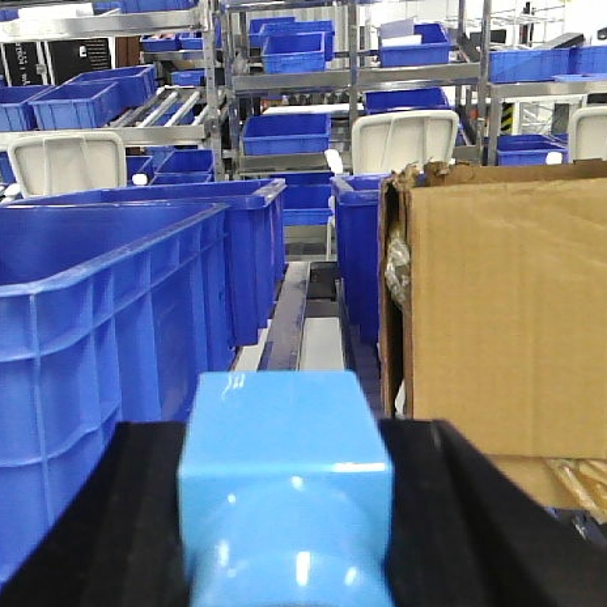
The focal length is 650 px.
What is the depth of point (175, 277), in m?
0.452
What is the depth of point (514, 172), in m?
0.581
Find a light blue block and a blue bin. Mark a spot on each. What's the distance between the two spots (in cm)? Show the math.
Light blue block: at (285, 467), depth ≈ 8.9 cm
Blue bin: at (21, 327), depth ≈ 26.5 cm
Offset across the image ≈ 10.6 cm
Depth offset = 26.5 - 8.9 = 17.6 cm
Total distance = √(offset across the image² + depth offset²) = √(10.6² + 17.6²) = 20.5 cm
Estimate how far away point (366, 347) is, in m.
0.703
